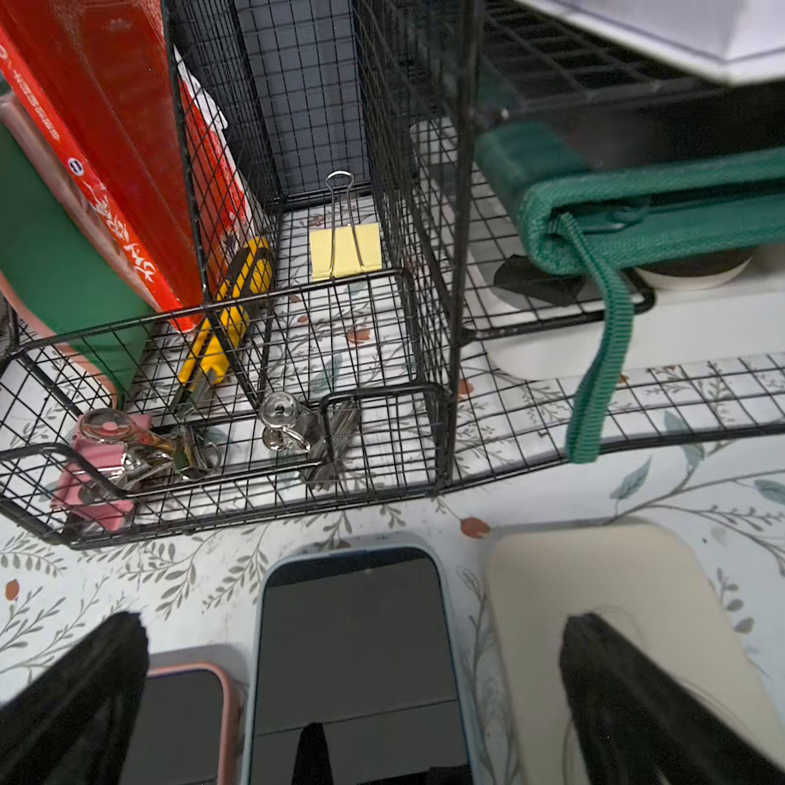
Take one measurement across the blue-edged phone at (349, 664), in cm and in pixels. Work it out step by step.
Actual size ≈ 7.1 cm
Edges: (256, 664), (454, 664)
Size in pixels = 454 − 256 = 198 px
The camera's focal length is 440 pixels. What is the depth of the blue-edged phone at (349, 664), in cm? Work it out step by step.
Distance from the camera = focal length × actual size / size in pixels = 440 × 7.1 / 198 = 15.8 cm
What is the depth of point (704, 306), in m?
0.182
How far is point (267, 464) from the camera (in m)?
0.223
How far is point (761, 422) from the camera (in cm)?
19.8
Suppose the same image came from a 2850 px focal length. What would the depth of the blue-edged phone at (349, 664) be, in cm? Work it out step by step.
Distance from the camera = focal length × actual size / size in pixels = 2850 × 7.1 / 198 = 102.2 cm
